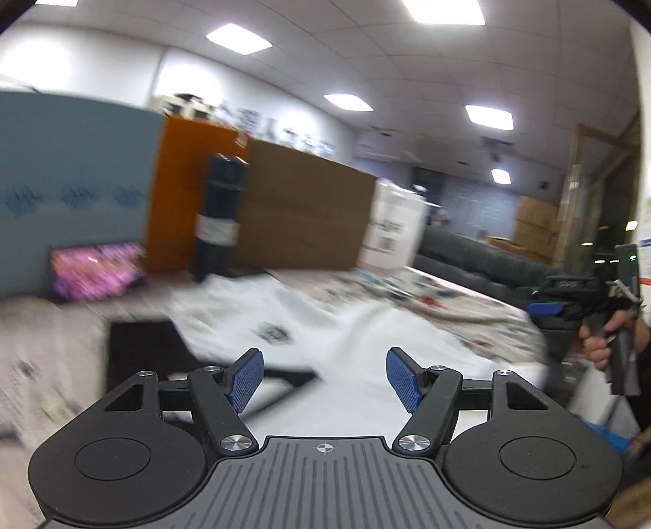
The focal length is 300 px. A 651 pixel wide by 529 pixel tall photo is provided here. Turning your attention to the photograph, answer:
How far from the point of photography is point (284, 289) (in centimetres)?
45.7

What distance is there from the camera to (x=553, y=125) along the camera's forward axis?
8.225 feet

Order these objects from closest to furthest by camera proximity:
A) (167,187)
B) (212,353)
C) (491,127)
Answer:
1. (212,353)
2. (167,187)
3. (491,127)

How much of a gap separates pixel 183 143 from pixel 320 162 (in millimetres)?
332

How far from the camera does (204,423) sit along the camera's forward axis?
0.066 m

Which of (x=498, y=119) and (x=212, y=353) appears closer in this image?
(x=212, y=353)

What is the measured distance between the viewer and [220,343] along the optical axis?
0.991ft

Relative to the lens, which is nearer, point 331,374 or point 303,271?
point 331,374

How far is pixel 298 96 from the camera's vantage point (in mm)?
4390

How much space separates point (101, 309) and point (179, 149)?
0.296 meters

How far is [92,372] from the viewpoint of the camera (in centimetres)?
20.0

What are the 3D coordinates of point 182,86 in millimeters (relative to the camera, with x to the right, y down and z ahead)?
(-1941, -2577, 3072)

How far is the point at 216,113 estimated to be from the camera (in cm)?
360.8

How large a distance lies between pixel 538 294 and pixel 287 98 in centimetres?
512.5

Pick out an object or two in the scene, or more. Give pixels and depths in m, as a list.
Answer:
- white garment [285,321]: 0.389 m
- dark cylinder [217,215]: 0.472 m
- patterned cloth [439,293]: 0.727 m

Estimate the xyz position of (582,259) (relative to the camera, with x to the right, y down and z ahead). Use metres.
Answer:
(3.015, -0.255, 2.655)

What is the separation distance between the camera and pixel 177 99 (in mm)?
2935

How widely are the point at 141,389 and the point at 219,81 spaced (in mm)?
4641
